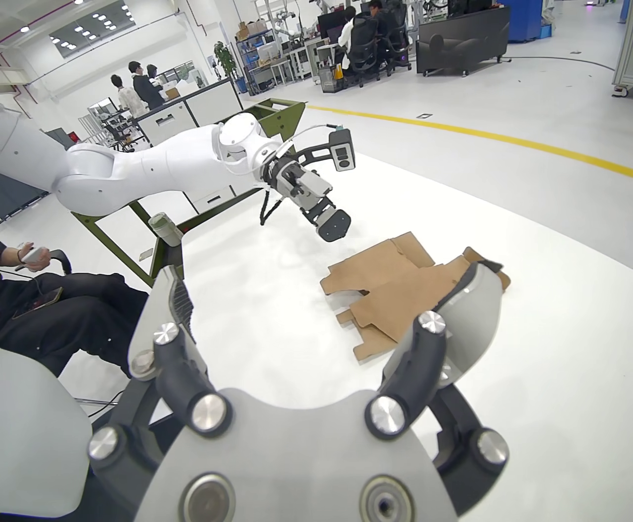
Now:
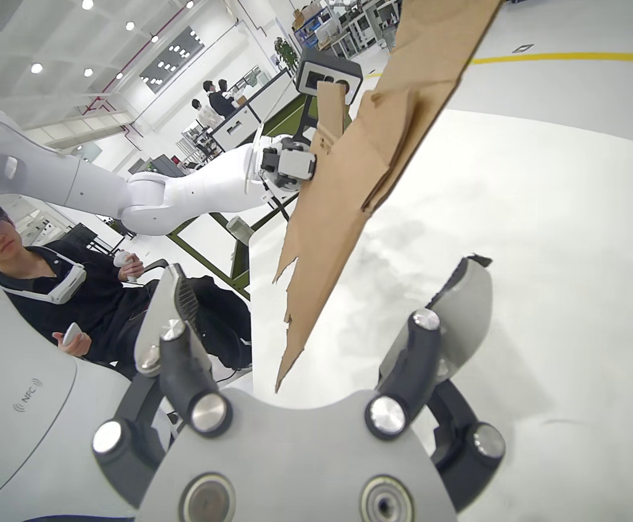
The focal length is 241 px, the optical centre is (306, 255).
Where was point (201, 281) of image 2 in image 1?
[111, 278]
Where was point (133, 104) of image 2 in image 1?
[34, 64]
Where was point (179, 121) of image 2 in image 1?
[87, 95]
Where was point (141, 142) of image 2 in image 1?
[33, 109]
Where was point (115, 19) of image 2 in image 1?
out of view
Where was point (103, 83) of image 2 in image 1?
[3, 33]
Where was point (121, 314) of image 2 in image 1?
[0, 310]
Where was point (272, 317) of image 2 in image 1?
[211, 311]
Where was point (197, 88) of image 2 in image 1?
[117, 65]
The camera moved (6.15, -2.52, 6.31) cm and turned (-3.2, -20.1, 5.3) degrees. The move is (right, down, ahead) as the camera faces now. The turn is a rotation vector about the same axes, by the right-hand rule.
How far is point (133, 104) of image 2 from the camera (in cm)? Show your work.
Same point in image 1: (34, 64)
Lens distortion: too large to triangulate
Estimated depth ~ 515.6 cm
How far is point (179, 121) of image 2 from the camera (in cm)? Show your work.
Same point in image 1: (87, 95)
Lens distortion: too large to triangulate
Estimated depth ~ 531.5 cm
